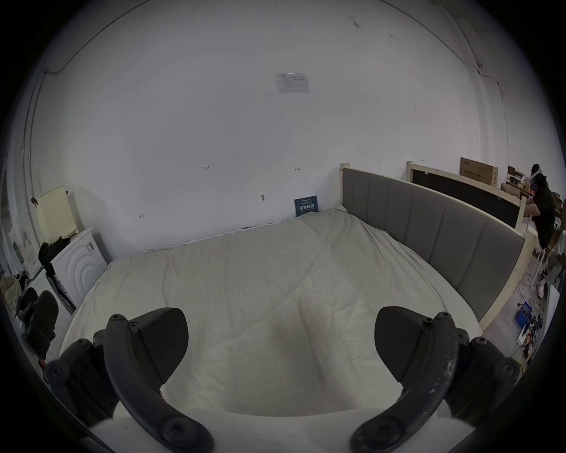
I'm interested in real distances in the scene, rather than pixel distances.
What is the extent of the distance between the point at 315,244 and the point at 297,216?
48.5 centimetres

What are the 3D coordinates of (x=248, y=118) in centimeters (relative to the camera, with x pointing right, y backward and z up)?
(-22.6, -93.4, 71.2)

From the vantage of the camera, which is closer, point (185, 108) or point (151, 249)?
point (185, 108)

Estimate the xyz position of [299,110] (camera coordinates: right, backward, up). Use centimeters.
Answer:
(11.5, -97.3, 80.2)

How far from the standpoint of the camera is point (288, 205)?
1234 mm

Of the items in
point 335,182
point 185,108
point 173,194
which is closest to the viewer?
point 185,108

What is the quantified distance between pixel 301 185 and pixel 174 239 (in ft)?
3.490

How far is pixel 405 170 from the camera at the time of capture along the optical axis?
132.5 centimetres

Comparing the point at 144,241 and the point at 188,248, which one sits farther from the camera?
the point at 144,241

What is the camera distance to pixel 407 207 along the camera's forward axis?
22.94 inches

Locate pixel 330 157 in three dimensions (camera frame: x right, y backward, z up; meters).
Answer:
(0.351, -1.152, 0.515)

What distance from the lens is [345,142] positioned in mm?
1124

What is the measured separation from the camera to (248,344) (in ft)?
1.328

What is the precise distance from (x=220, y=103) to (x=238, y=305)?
1.153 metres

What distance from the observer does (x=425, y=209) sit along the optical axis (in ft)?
1.595

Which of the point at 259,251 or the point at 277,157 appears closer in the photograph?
the point at 259,251

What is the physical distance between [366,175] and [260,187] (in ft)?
2.293

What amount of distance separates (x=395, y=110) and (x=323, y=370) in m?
1.858

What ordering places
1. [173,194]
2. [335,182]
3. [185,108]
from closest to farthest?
[185,108], [173,194], [335,182]

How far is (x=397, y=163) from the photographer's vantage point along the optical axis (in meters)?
1.277

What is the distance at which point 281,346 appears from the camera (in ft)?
1.303

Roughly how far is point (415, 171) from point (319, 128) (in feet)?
3.526

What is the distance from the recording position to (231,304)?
0.550 metres
